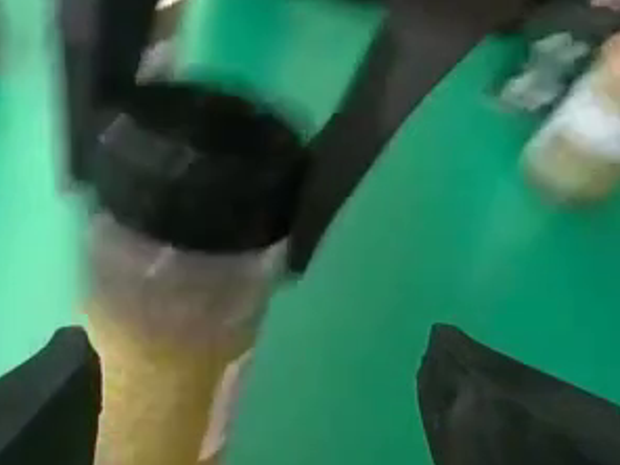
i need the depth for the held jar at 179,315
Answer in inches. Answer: 5.2 in
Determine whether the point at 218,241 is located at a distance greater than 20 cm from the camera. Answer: Nope
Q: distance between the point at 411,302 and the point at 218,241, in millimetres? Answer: 310 mm
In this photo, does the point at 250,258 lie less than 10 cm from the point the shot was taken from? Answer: Nope
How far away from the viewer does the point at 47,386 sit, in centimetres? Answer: 7.7 cm
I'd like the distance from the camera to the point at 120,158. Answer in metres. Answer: 0.119 m
